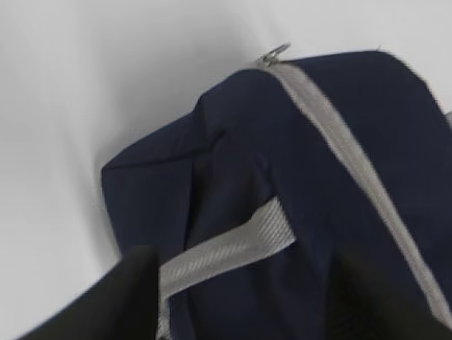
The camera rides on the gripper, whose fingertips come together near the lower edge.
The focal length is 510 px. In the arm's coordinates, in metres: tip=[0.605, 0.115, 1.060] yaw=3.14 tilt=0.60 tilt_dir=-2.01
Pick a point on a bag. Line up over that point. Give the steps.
Bag: at (308, 158)
Spot straight below the gripper: (166, 293)
Gap right in the image ≈ 0.054 m
Gap up in the image ≈ 0.062 m
Image right, in the arm's axes = (cos(yaw), sin(yaw)) = (cos(3.14), sin(3.14)) = (-1.000, 0.002)
Image up, in the arm's axes = (-sin(yaw), cos(yaw)) = (-0.002, -1.000)
Move = gap right · image right + gap up · image up = 0.054 · (-1.000, 0.002) + 0.062 · (-0.002, -1.000) = (-0.054, -0.062) m
New position = tip + move = (0.605, 0.115) + (-0.054, -0.062) = (0.551, 0.053) m
Distance to move = √((-0.054)² + (-0.062)²) = 0.082 m
Lined up to begin with (within 0.02 m)? 0.082 ≥ 0.02, so no
